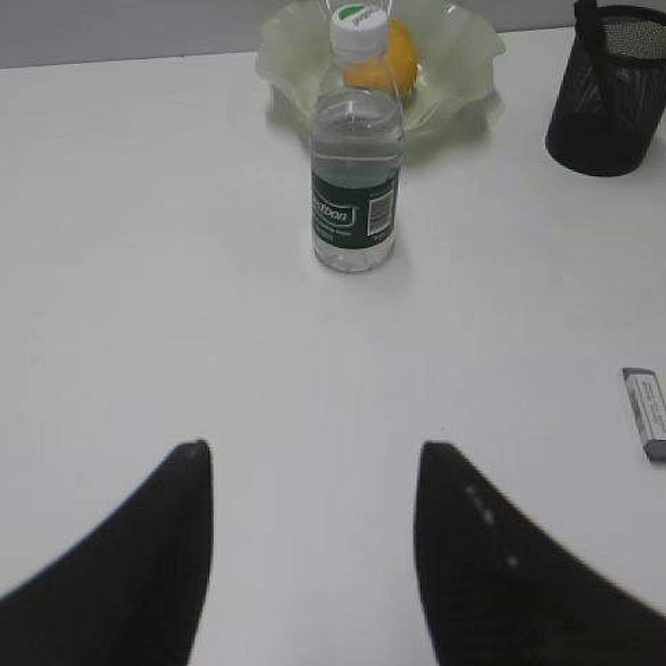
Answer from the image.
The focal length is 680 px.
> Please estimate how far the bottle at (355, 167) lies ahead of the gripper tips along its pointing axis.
31.9cm
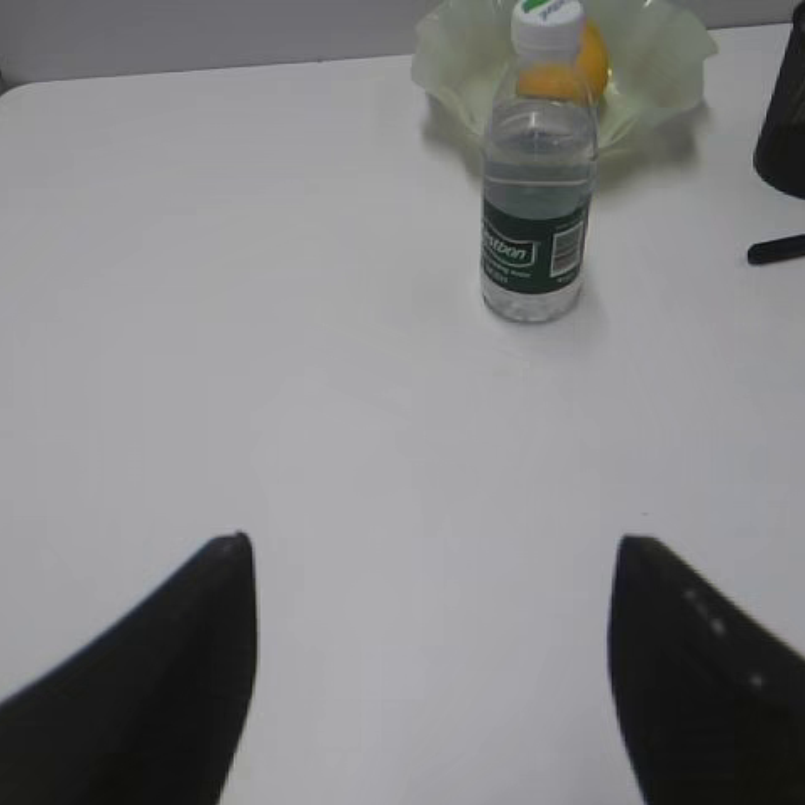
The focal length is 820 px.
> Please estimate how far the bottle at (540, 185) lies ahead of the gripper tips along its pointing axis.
31.4cm
